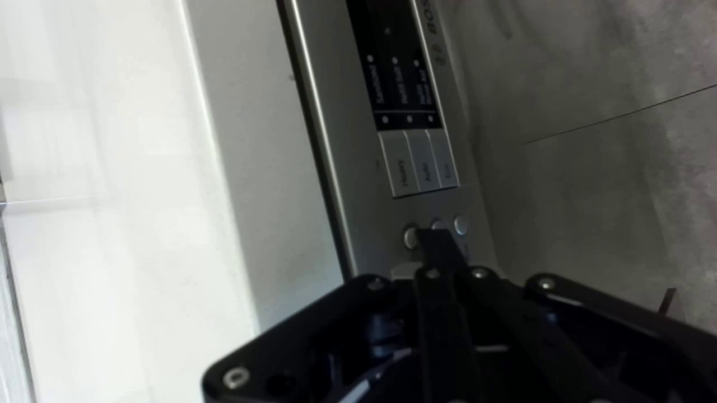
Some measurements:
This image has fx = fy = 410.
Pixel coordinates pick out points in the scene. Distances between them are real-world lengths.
(1) Between pixel (x=22, y=281) and pixel (x=449, y=102), what's the distance? Tell me briefly.
Solution: Somewhere around 0.488 metres.
(2) How far off is pixel (x=234, y=90) from whoever took this picture? Tell me briefly.
Solution: About 0.139 metres from the camera.
(3) what depth is pixel (x=449, y=102) at
Tell me briefly.
Solution: 0.211 metres or so.
(4) Give the depth of pixel (x=633, y=184) relative to the camera. Tell me briefly.
Solution: Roughly 0.801 metres from the viewpoint.
(5) Tell me the distance from the viewpoint to pixel (x=634, y=228). Tell me briefly.
Solution: Its depth is about 0.805 metres.
(6) Which is farther away in this picture, pixel (x=229, y=168) or pixel (x=685, y=165)? Tell me briefly.
Solution: Pixel (x=685, y=165) is further away.
(7) What's the distance from my viewpoint to pixel (x=22, y=281)? Tell me briefly.
Solution: 0.441 metres or so.
(8) Say how far pixel (x=633, y=184) is from pixel (x=229, y=168). Tell me briefly.
Solution: Estimated: 0.881 metres.
